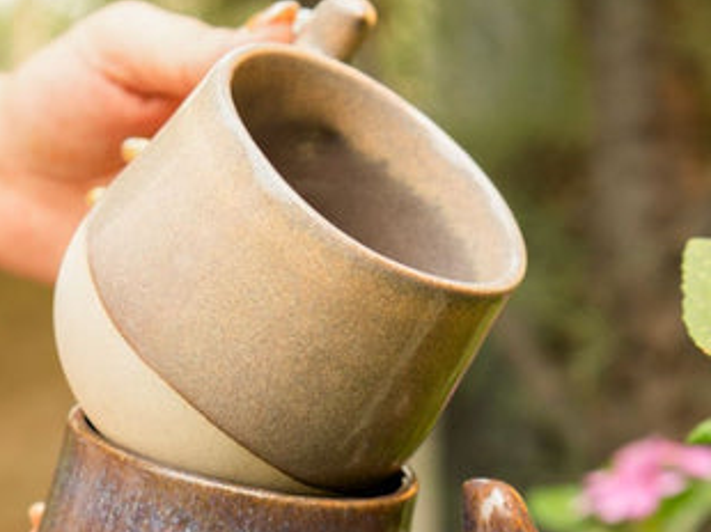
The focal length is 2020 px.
Next: overall length of the mug rim at (246,491). (in inches) Return JSON. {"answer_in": 3.2}
